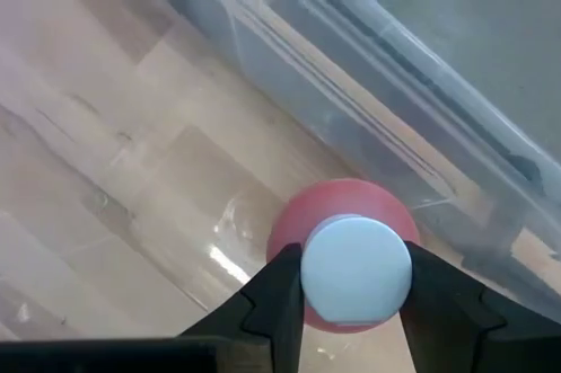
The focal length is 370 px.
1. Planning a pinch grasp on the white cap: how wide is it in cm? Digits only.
2.6
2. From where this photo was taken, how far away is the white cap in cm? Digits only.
8.6
